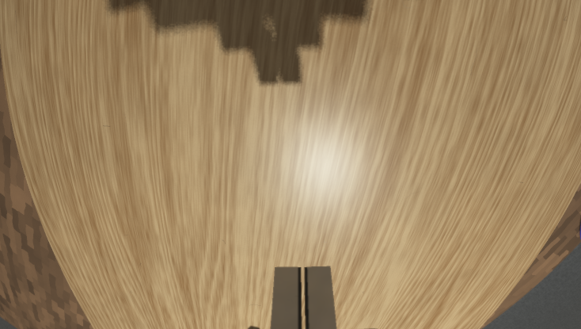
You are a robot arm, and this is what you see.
Verify: point <470, 183> has smaller depth from the camera than point <435, 322>. Format: JSON
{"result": true}
the depth at point <127, 294> (mm)? Format: JSON
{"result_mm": 234}
I need to know if point <112, 273> is closer than 400 mm to the camera. Format: JSON
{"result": true}
How far apart are point <435, 322> and point <435, 222> in real space, point to point (mm)? Format: JSON
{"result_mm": 132}
How far off is point <112, 86> from point <112, 273> (mm)? Format: JSON
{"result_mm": 159}
Now determine: point <435, 222> or point <112, 86>, which is farther from the camera? Format: JSON
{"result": "point <435, 222>"}
What's the distance to point <455, 154> from the camera position (mm)? Format: JSON
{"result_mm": 163}
